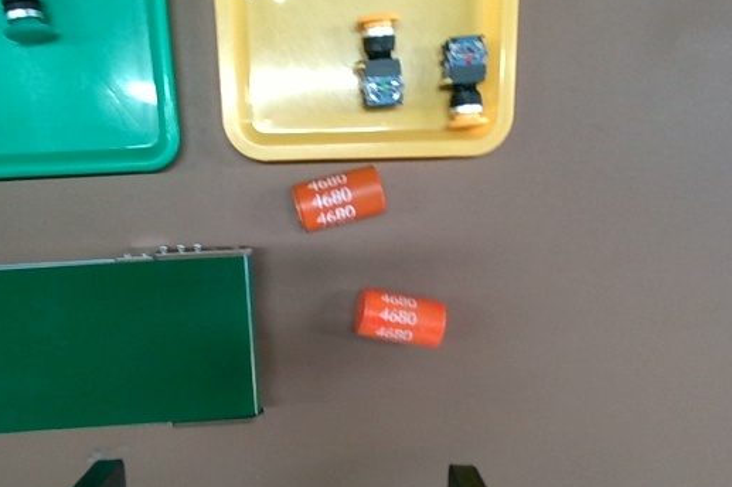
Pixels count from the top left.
What's the orange cylinder at pixel (344, 197)'s width in m? A rough figure will do. Leave out the unit. 0.05
Give me the longest visible dimension of the orange cylinder at pixel (344, 197). Measure in m. A rough figure will do. Leave out the unit. 0.08
What is the direct line distance between the green tray at pixel (130, 340) and the orange cylinder at pixel (344, 197) in m? A rough figure will do. Leave out the unit. 0.23
